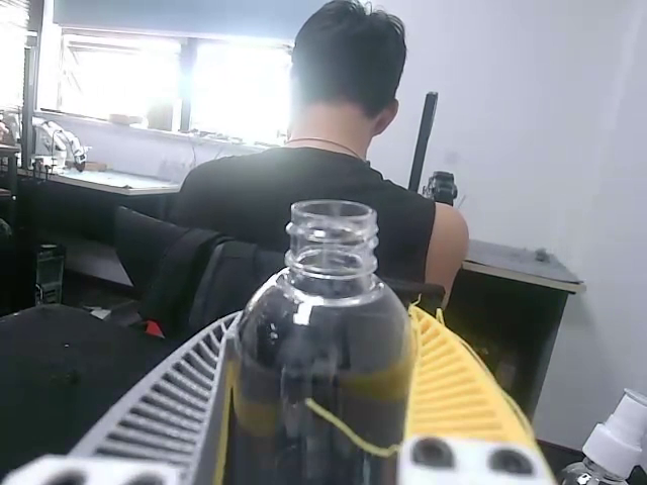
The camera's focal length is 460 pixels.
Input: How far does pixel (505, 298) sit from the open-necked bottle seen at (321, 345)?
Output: 1.91 m
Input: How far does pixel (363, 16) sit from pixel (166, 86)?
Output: 2.11 m
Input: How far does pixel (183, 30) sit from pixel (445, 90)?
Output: 1.40 m
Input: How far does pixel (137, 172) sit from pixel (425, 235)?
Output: 2.29 m
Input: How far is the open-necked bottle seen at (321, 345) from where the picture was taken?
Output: 0.10 m
